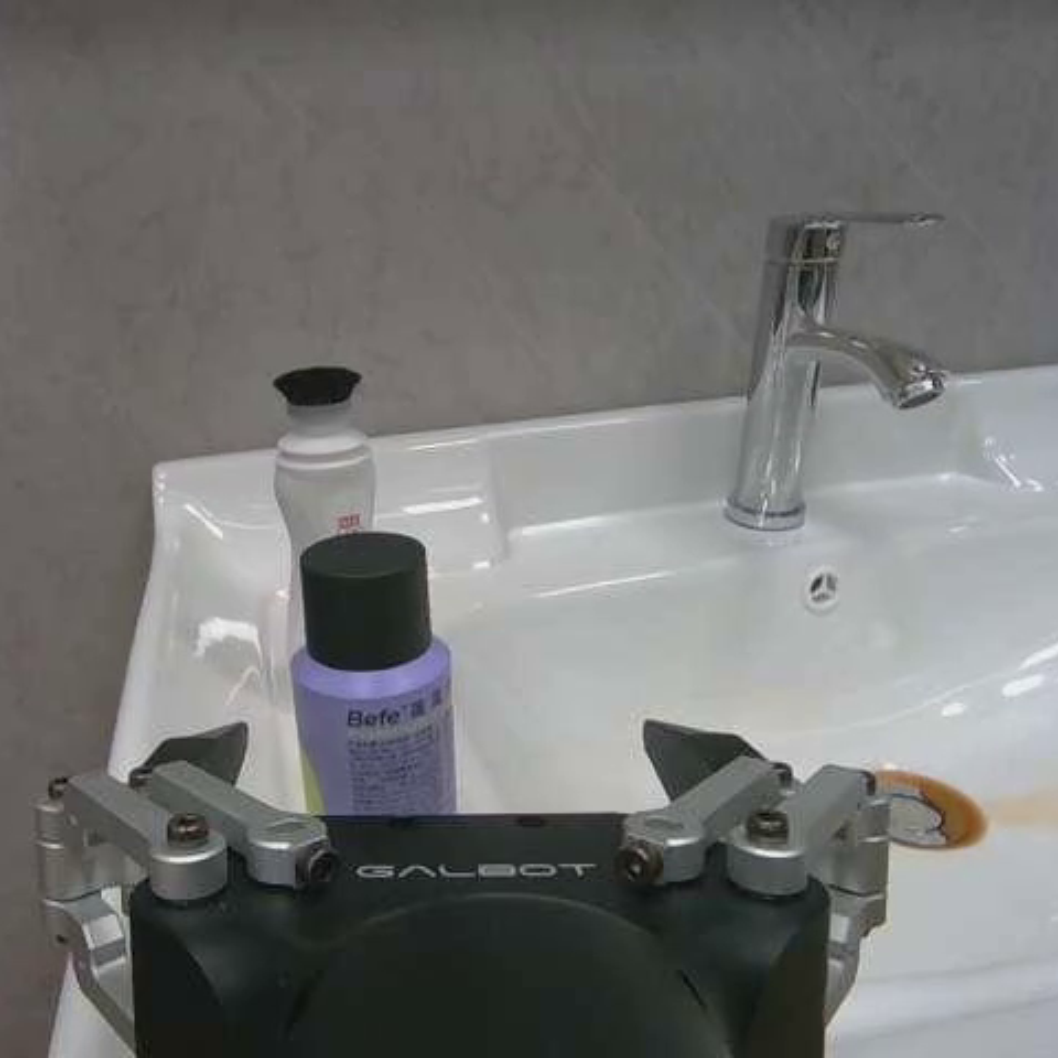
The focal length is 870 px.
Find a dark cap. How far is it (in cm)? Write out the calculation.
Location: (362, 578)
Endpoints: (360, 534), (372, 671)
Apparent size = √((372 - 360)² + (671 - 534)²) = 138 px
Real size ≈ 3.8 cm
Distance = focal length × real size / apparent size = 870 × 3.8 / 138 = 24.0 cm
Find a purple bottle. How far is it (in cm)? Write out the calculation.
Location: (371, 673)
Endpoints: (294, 677), (450, 670)
Apparent size = √((450 - 294)² + (677 - 670)²) = 156 px
Real size ≈ 4.2 cm
Distance = focal length × real size / apparent size = 870 × 4.2 / 156 = 23.4 cm
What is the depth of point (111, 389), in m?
0.532
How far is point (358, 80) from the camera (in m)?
0.505
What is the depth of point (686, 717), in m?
0.523
